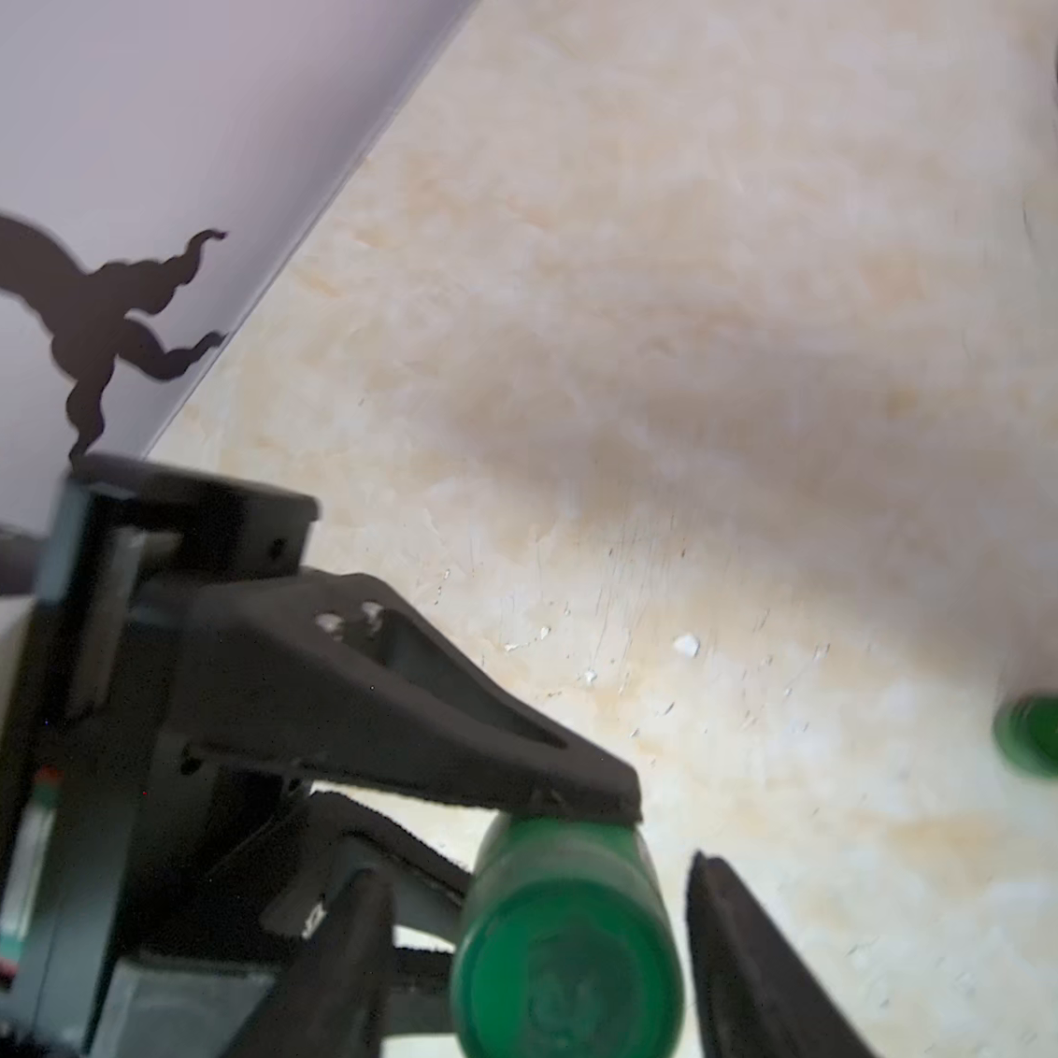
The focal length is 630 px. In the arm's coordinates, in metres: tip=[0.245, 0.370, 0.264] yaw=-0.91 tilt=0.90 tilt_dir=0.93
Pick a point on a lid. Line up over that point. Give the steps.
Lid: pixel (564, 1001)
Where the gripper would land: (539, 898)
Error right in the picture ≈ 0.005 m
Error up in the picture ≈ -0.011 m
Picture right, in the arm's axes = (cos(yaw), sin(yaw)) = (cos(-0.91), sin(-0.91)) = (0.614, -0.790)
Picture up, in the arm's axes = (-sin(yaw), cos(yaw)) = (0.790, 0.614)
Move = error right × picture right + error up × picture up = 0.005 × (0.614, -0.790) + (-0.011) × (0.790, 0.614) = (-0.006, -0.011) m
Target = tip + move = (0.245, 0.370) + (-0.006, -0.011) = (0.239, 0.359) m
Length of the move = √((-0.006)² + (-0.011)²) = 0.013 m
Already lined up (within 0.02 m)? 0.013 < 0.02, so yes
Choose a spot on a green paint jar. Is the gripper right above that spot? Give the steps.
Green paint jar: pixel (554, 849)
Where the gripper would land: (539, 898)
Error right in the picture ≈ 0.004 m
Error up in the picture ≈ 0.006 m
Picture right, in the arm's axes = (cos(yaw), sin(yaw)) = (cos(-0.91), sin(-0.91)) = (0.614, -0.790)
Picture up, in the arm's axes = (-sin(yaw), cos(yaw)) = (0.790, 0.614)
Move = error right × picture right + error up × picture up = 0.004 × (0.614, -0.790) + 0.006 × (0.790, 0.614) = (0.007, 0.001) m
Target = tip + move = (0.245, 0.370) + (0.007, 0.001) = (0.252, 0.371) m
Length of the move = √(0.007² + 0.001²) = 0.007 m
Lined up (within 0.02 m)? 0.007 < 0.02, so yes
